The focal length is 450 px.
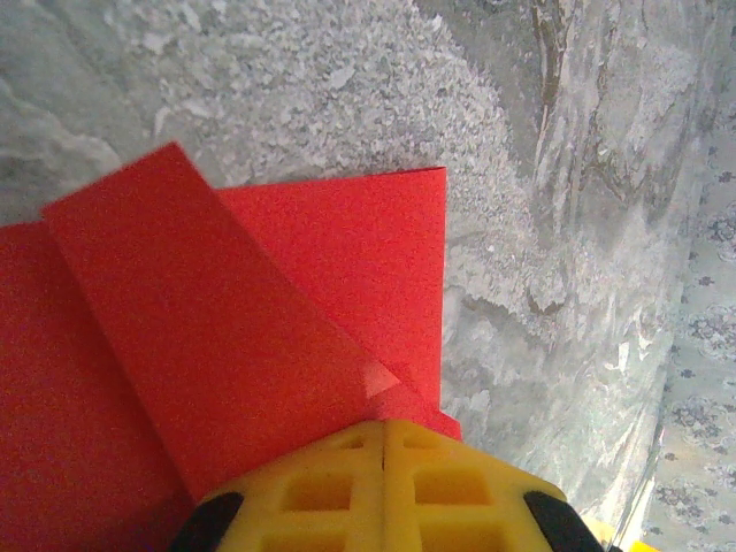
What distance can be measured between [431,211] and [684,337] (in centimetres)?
57.1

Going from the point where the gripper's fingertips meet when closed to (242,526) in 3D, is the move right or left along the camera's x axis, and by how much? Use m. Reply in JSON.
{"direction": "left", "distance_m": 0.018}

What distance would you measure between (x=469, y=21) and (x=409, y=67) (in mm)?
24

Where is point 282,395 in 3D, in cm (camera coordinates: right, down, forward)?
(-1.5, 1.9, 7.2)

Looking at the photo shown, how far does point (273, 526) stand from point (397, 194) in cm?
5.9

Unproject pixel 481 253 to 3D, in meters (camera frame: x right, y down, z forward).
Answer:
(0.028, -0.006, 0.120)

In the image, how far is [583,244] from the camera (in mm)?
184

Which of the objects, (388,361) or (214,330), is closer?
(214,330)

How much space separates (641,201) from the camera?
0.25 m

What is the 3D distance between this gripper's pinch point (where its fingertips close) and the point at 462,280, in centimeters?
4.6

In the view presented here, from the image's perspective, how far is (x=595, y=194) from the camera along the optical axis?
0.604 ft

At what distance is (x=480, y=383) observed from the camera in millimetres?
134

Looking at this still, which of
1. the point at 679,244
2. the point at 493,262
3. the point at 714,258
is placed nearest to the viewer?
the point at 493,262

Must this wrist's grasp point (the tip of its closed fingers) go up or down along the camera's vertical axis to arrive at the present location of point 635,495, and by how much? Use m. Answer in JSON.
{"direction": "down", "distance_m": 0.196}

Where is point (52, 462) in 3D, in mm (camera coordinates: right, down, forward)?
(-38, 22, 53)

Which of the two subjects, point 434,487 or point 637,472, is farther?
point 637,472

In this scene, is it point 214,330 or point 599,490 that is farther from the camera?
point 599,490

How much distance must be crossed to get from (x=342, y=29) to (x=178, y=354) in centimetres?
5.5

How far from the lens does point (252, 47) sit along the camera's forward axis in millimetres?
61

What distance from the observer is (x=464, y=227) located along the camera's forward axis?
0.11 meters

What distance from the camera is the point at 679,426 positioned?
556mm

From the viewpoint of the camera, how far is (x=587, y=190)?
0.18 m

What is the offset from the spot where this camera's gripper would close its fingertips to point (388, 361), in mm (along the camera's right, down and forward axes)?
(2, -17, 3)

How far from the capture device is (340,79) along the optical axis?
0.07m

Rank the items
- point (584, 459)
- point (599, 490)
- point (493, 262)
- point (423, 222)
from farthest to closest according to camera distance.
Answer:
point (599, 490), point (584, 459), point (493, 262), point (423, 222)

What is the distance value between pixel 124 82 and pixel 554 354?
0.571ft

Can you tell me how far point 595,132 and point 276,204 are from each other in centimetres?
14.9
